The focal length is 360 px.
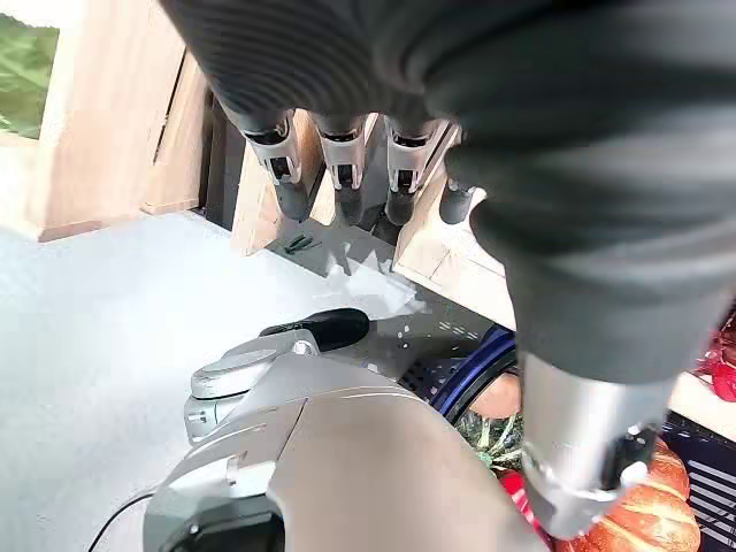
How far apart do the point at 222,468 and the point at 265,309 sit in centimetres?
56.0

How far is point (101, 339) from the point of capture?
0.655 m

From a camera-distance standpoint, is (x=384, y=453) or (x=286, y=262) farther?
(x=286, y=262)

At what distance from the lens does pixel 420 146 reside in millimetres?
135

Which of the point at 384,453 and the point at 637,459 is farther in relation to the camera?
the point at 384,453

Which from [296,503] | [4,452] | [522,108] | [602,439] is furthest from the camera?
[4,452]

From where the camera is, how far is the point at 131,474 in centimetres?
68.6

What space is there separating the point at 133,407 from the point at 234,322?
0.252 meters

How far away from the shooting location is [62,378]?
2.102 ft

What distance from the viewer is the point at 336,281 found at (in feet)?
2.154

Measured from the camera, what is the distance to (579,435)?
6.6cm

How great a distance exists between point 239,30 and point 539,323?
0.068 m

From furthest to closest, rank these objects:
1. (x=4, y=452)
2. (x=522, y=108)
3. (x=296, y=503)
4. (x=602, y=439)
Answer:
(x=4, y=452) → (x=296, y=503) → (x=602, y=439) → (x=522, y=108)

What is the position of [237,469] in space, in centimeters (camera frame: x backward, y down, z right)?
(-13.9, 6.6, -5.3)

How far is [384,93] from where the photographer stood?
0.071 meters

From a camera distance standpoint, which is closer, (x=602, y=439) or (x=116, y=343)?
(x=602, y=439)

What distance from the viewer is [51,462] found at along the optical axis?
64.1 cm

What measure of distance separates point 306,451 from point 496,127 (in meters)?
0.131

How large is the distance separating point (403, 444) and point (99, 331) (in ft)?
2.374

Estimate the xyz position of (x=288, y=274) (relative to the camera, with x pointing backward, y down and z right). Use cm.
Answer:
(-66.7, -4.3, -16.2)

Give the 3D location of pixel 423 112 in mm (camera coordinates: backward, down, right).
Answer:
(-81, -41, 11)

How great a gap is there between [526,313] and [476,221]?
0.018m

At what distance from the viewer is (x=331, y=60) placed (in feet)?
0.204
